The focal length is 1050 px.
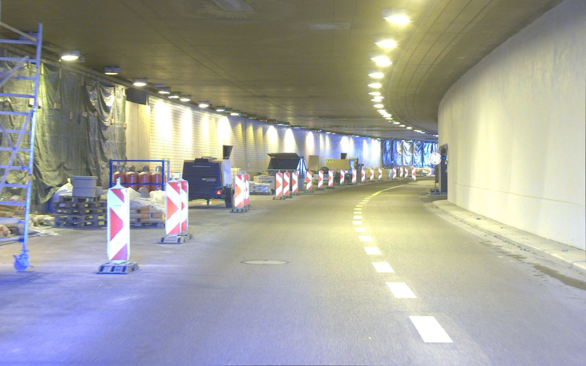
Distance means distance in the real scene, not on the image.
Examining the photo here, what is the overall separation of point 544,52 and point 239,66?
12959 millimetres

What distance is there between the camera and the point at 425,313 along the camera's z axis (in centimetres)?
1081

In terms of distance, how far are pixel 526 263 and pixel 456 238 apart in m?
5.25

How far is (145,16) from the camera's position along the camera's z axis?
20984 millimetres

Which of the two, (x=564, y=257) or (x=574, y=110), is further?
(x=574, y=110)

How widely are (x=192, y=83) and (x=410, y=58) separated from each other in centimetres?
1359

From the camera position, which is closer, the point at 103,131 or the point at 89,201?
the point at 89,201

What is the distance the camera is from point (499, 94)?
27.2 meters

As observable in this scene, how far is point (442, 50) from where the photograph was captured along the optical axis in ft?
86.6

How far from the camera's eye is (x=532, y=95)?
2241cm

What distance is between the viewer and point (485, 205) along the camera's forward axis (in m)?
30.3

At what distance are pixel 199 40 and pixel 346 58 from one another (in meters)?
5.27

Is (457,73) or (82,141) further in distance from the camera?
(457,73)

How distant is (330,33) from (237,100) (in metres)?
26.3

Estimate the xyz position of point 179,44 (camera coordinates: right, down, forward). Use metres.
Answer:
(-2.76, -3.31, 25.77)

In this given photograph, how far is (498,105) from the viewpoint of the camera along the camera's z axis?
27477mm

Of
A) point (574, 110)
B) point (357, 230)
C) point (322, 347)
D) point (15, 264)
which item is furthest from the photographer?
point (357, 230)

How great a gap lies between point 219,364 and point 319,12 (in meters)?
12.9

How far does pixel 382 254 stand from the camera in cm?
1788

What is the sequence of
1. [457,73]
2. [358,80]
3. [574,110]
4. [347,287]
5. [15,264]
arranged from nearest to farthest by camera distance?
[347,287] → [15,264] → [574,110] → [457,73] → [358,80]

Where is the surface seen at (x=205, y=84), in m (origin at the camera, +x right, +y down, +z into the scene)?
(-3.15, -3.50, 38.64)

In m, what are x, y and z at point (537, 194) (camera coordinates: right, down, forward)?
(5.13, 0.30, 21.79)

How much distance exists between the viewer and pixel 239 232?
23077 millimetres
